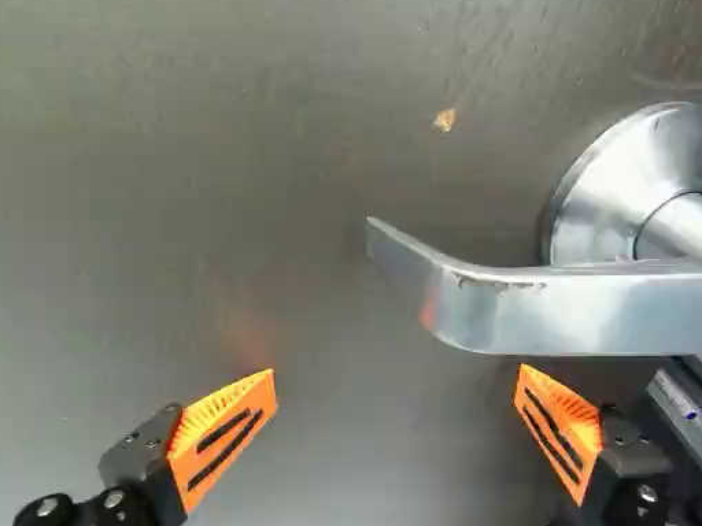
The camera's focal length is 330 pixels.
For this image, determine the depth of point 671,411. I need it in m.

~0.414 m

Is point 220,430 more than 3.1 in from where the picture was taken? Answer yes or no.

Yes

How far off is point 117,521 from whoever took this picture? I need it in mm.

~93 mm

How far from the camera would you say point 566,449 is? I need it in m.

~0.116 m

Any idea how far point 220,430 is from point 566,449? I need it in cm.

~14.4 cm

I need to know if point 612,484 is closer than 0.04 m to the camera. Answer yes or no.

No

